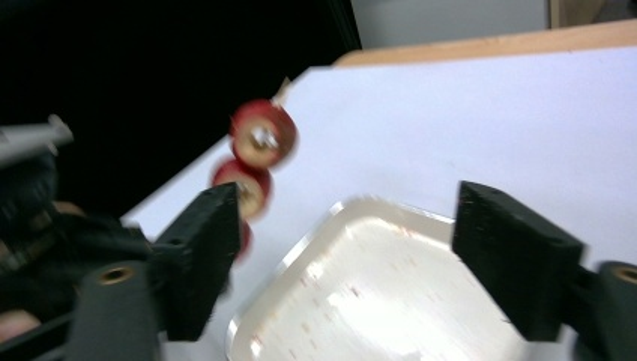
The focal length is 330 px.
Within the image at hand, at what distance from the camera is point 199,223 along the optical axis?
0.079 metres

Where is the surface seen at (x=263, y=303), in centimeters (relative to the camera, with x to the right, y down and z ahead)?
(-3.8, 8.6, 22.9)

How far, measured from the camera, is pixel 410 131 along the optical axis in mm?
328

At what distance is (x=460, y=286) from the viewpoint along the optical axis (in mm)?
187

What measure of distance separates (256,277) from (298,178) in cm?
12.3

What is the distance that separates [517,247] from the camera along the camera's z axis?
0.239ft

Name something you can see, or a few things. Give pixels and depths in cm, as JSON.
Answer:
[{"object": "tray", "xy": [391, 301], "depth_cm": 19.9}]

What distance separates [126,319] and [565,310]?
0.084m

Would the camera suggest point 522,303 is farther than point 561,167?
No

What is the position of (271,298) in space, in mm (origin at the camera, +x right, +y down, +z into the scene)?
(-33, 84, 232)

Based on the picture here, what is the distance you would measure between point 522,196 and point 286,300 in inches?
6.97

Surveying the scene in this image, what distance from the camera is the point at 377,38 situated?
5.674ft

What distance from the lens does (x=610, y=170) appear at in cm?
20.3

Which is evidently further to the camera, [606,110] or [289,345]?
[606,110]

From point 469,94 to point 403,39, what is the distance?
4.841ft

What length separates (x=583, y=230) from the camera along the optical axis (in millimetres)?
183

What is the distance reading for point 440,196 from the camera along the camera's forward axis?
0.248 m

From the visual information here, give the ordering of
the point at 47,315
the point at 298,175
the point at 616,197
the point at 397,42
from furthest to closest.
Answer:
1. the point at 397,42
2. the point at 298,175
3. the point at 616,197
4. the point at 47,315
